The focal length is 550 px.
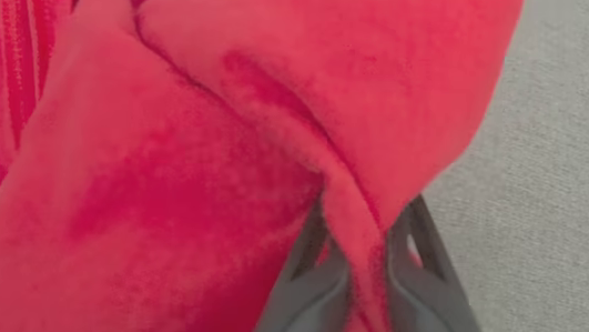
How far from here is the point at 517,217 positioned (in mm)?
269

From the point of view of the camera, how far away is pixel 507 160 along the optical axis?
277 mm

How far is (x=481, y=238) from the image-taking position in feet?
0.85

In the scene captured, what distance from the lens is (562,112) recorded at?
0.30m

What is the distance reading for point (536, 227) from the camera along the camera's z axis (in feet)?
0.89

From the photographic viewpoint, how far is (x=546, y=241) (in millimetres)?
268

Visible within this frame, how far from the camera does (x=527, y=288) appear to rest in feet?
0.85

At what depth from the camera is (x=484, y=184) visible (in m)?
0.27

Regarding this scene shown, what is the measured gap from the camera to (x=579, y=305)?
0.860 feet
